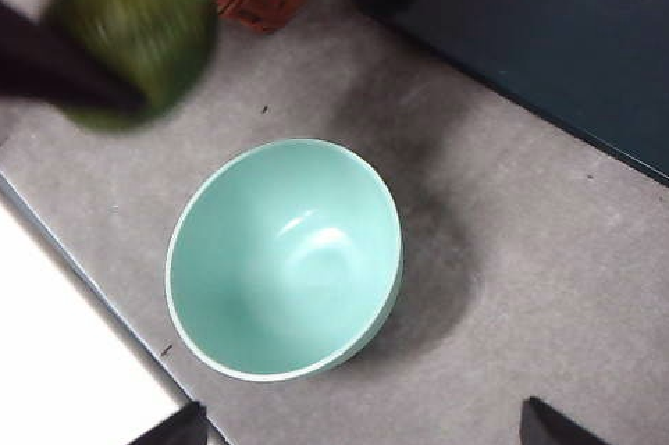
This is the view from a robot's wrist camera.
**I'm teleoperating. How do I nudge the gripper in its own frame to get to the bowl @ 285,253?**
Left by 4.4 cm, down by 4.7 cm and forward by 22.6 cm

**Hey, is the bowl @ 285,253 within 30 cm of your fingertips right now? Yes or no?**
Yes

